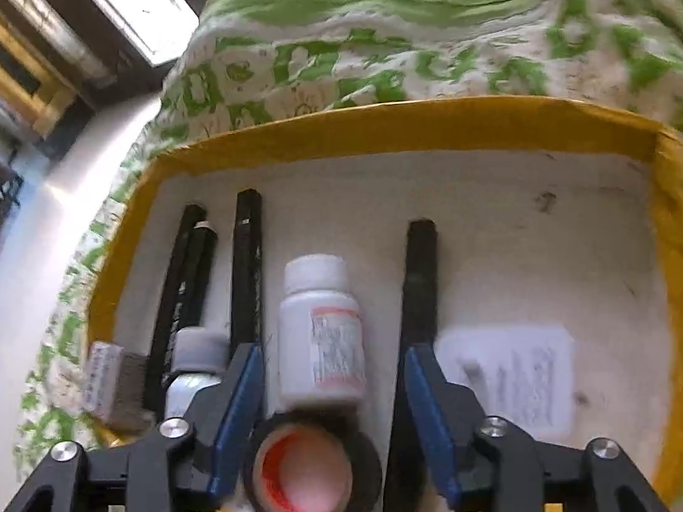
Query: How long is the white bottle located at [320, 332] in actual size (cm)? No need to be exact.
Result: 6
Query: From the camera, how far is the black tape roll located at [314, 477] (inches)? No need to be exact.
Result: 6
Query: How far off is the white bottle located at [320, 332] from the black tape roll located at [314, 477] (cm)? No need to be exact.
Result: 7
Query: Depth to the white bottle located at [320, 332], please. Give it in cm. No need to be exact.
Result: 15
